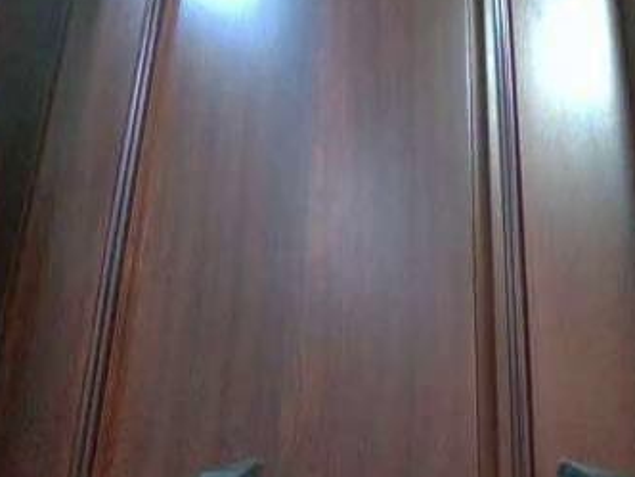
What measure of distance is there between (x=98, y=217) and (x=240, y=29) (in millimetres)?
220

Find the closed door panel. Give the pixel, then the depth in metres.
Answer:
[335,146], 0.636 metres

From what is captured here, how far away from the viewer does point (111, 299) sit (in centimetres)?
66.1

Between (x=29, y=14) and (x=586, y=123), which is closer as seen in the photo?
(x=586, y=123)

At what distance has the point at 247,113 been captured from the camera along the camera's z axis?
684 millimetres

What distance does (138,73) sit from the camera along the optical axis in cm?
75.3

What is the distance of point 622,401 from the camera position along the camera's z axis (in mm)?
465

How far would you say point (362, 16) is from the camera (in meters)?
0.68

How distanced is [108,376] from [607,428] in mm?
463

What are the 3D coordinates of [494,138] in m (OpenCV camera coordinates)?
(0.167, -0.070, 0.579)

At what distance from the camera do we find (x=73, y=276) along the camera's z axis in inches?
26.99

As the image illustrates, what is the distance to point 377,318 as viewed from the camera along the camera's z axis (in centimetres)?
56.1

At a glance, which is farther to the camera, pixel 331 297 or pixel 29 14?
pixel 29 14

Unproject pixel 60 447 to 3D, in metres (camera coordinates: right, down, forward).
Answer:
(-0.247, 0.152, 0.622)

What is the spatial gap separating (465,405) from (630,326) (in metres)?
0.14

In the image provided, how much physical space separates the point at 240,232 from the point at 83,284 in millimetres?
177

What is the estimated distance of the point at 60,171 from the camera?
0.74 metres

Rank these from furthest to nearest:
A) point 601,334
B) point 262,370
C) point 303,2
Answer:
1. point 303,2
2. point 262,370
3. point 601,334
